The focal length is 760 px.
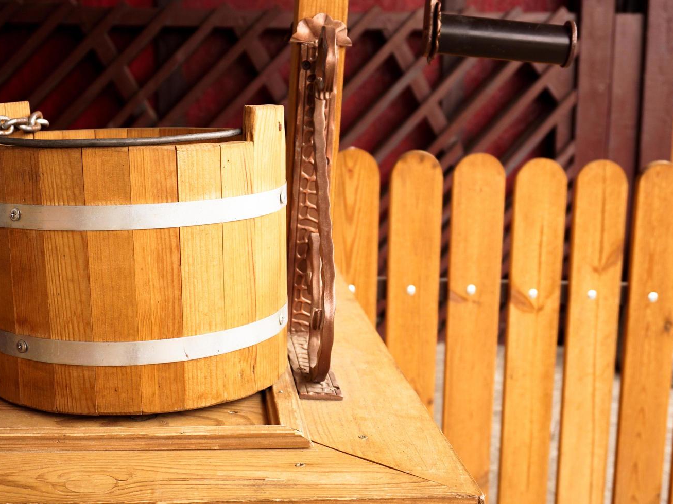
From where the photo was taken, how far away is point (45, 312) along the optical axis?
0.72 m

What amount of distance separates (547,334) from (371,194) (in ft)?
1.58

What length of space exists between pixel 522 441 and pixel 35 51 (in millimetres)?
2466

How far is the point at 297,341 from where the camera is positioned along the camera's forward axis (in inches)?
39.6

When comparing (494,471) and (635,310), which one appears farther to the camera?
(494,471)

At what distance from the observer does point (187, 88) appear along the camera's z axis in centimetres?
317

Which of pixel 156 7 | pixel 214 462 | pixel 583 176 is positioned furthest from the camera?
pixel 156 7

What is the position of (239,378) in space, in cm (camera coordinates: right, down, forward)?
(-10, 13, 78)

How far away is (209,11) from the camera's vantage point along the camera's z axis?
3.01 metres

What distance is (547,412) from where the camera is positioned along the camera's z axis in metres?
1.64

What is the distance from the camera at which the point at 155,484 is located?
0.63 m

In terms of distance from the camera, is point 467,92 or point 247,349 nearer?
point 247,349

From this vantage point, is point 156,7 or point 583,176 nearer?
point 583,176

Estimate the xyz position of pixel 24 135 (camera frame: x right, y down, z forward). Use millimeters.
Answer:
(-382, -144, 921)

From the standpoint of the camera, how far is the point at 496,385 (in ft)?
9.87

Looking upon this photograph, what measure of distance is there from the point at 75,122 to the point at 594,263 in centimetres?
227

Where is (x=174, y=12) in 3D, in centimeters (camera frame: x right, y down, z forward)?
(-64, -95, 299)

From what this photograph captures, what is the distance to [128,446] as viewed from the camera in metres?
0.70

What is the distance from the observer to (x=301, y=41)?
920 millimetres

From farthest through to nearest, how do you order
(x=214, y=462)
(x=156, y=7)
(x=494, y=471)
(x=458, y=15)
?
(x=156, y=7) → (x=494, y=471) → (x=458, y=15) → (x=214, y=462)

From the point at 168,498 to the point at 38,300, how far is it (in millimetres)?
244

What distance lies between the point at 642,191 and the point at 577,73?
1.88 m

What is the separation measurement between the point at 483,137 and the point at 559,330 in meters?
1.02
